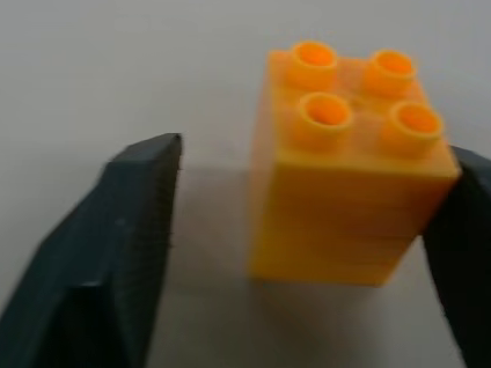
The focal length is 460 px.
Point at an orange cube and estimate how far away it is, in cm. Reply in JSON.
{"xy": [351, 168], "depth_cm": 7.5}
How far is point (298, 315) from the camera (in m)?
0.10
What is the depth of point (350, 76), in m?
0.09
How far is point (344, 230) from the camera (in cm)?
8.7
